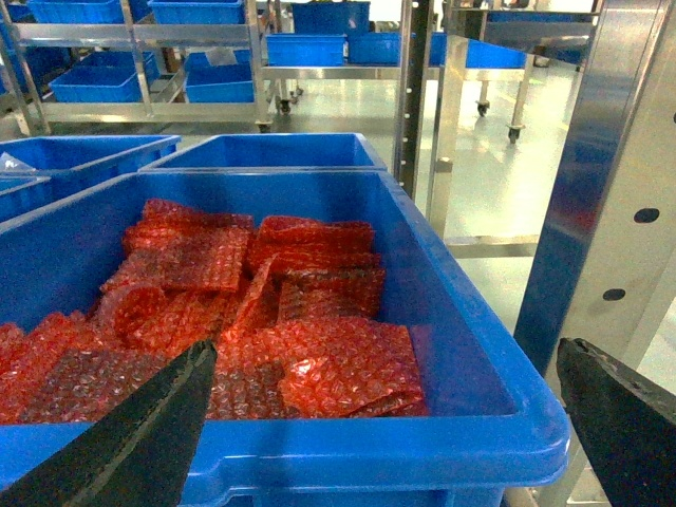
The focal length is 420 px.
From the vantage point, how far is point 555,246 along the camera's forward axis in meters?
0.256

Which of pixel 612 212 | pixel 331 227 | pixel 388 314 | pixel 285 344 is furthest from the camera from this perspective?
pixel 331 227

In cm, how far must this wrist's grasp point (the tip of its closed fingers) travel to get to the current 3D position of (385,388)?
16.8

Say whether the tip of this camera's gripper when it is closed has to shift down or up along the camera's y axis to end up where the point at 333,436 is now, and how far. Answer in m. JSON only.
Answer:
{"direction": "down", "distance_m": 0.034}

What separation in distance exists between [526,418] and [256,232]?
0.436 m

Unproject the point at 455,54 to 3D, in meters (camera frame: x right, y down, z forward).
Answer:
(0.198, -0.370, 0.749)

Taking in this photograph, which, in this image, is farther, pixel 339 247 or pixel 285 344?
pixel 339 247

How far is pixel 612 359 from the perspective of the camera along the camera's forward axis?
0.295ft

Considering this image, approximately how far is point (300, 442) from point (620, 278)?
0.670 feet

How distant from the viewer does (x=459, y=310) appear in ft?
0.708

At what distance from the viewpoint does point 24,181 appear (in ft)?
1.814

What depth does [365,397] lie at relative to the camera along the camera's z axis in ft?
0.828

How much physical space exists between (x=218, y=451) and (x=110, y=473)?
7.6 centimetres

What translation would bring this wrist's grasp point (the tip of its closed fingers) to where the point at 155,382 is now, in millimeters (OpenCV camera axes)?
(-45, 0, -20)

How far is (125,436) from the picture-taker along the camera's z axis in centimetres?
6.8

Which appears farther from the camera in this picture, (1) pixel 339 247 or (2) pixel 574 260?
(1) pixel 339 247

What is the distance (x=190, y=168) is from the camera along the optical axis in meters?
0.571

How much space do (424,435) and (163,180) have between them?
1.703 ft

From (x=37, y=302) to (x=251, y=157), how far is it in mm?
700

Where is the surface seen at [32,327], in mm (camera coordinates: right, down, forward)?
(-259, 54, 352)

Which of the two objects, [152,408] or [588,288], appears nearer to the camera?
[152,408]

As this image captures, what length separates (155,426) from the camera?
2.88 inches

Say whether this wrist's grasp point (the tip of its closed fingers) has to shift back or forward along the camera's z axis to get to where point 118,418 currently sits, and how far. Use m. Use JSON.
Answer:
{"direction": "back", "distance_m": 0.029}

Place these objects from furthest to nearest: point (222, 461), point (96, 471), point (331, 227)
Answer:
point (331, 227) > point (222, 461) > point (96, 471)

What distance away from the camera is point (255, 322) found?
13.96 inches

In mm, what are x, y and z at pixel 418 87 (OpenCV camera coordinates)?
(141, -332, 799)
